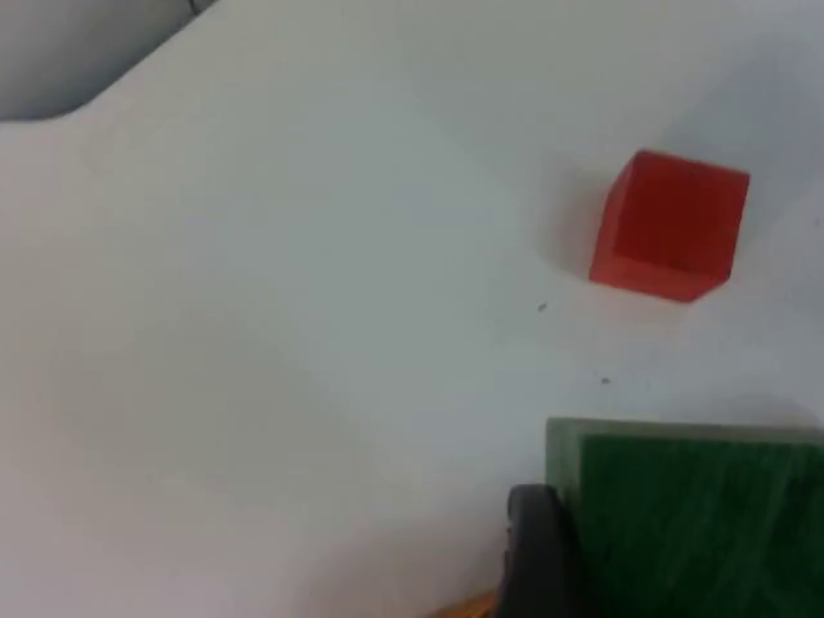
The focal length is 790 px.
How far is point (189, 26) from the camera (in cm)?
40.3
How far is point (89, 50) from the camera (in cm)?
41.4
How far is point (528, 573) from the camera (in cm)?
8.8
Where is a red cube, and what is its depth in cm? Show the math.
Position in the image: (670, 228)
Edge pixels: (654, 295), (685, 158)
Apparent span = √((685 − 654)² + (295 − 158)²) = 140 px
True span ≈ 6.3 cm
Distance from the camera = focal length × true span ÷ apparent span = 790 × 6.3 ÷ 140 = 35.5 cm
